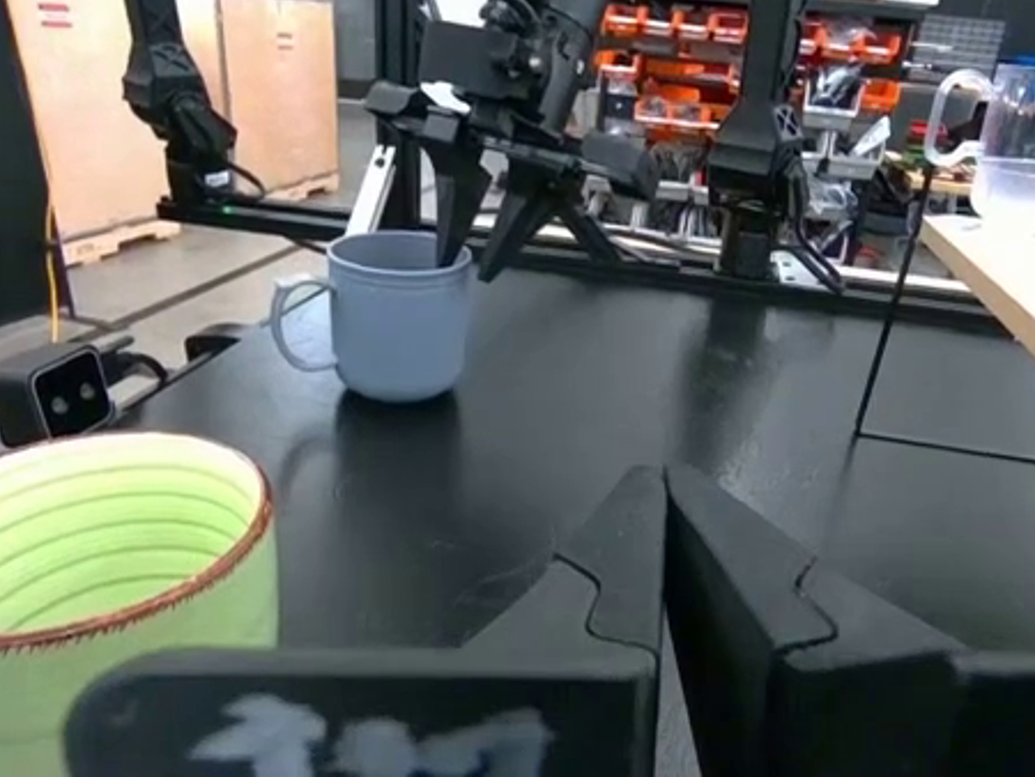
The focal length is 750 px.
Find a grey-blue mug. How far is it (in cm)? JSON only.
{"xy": [401, 297], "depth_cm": 42.2}
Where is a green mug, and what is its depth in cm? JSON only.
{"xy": [79, 557], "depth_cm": 21.3}
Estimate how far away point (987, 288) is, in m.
0.314
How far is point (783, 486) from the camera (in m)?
0.421
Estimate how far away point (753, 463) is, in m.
0.440
